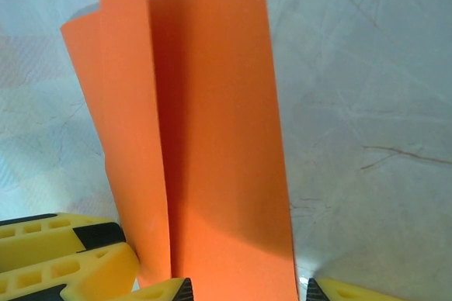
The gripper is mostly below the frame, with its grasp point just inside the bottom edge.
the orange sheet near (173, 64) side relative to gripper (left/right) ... left
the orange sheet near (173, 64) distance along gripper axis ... 27 millimetres
